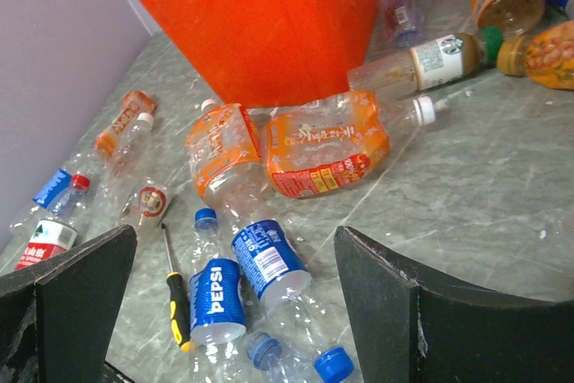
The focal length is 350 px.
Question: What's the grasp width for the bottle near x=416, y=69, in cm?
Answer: 5.1

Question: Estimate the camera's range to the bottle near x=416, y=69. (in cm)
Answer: 41.0

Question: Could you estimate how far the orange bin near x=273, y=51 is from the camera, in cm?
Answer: 45.1

